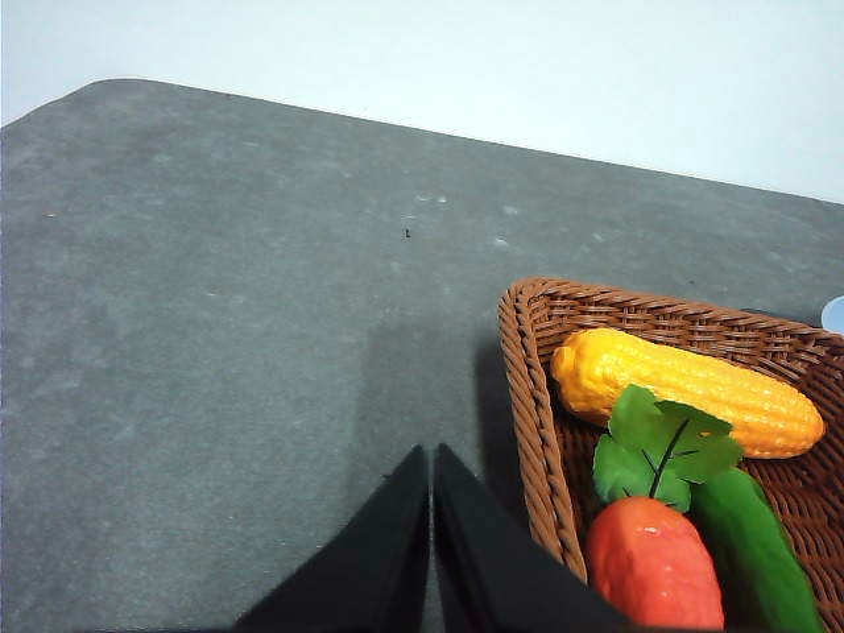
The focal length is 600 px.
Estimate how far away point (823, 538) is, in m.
0.272
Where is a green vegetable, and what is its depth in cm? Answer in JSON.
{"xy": [663, 447], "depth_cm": 23.2}
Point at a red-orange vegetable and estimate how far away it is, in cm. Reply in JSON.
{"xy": [649, 559], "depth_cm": 19.7}
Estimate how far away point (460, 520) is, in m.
0.093
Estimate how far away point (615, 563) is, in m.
0.202
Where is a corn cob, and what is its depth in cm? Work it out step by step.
Pixel: (774, 421)
Opposite edges: (551, 361), (820, 437)
Apparent span = √((820 − 551)² + (437 − 361)²) = 280 px
True span ≈ 13.5 cm
Distance from the camera = focal length × true span ÷ apparent span = 600 × 13.5 ÷ 280 = 28.9 cm
